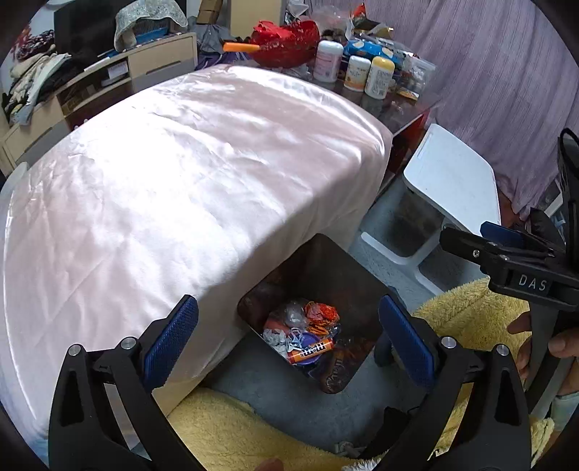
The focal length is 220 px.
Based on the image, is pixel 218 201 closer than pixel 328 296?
Yes

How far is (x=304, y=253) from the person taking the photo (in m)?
0.418

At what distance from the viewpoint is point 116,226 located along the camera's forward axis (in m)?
0.171

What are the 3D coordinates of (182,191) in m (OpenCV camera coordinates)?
(-0.107, -0.041, 0.202)

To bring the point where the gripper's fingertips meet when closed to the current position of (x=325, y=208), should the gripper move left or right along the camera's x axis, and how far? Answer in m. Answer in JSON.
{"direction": "right", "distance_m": 0.041}

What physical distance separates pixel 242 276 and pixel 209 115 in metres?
0.258

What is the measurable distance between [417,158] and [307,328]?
0.528 metres

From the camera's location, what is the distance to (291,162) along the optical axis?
0.239 m

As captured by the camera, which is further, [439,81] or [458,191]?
[439,81]

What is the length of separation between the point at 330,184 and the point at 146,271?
0.196m

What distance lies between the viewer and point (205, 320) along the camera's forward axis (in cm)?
18.1

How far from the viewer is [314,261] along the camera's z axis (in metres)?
0.418

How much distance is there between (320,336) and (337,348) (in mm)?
49

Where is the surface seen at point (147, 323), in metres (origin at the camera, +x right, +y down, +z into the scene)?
(-0.104, 0.066, 0.129)

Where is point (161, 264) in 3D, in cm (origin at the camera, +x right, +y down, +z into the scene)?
(-10.3, 2.5, 15.7)

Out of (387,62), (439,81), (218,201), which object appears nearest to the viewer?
(218,201)

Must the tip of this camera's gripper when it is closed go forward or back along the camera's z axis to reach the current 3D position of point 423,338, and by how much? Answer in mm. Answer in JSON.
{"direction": "back", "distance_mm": 62}

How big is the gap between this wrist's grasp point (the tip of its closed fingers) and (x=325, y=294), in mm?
359

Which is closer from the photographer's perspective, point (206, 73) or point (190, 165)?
point (190, 165)

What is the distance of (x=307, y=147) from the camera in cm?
25.8

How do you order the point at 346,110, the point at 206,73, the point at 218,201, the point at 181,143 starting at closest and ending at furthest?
the point at 218,201, the point at 181,143, the point at 346,110, the point at 206,73

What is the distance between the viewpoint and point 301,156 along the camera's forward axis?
247 mm

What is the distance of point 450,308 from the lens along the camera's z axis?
1.028 feet

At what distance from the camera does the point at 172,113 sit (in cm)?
29.9

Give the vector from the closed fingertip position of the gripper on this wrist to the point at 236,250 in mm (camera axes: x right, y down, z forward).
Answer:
(-42, -21, 42)

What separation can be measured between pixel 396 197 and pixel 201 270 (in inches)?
32.06

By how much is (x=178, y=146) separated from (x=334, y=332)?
0.468 metres
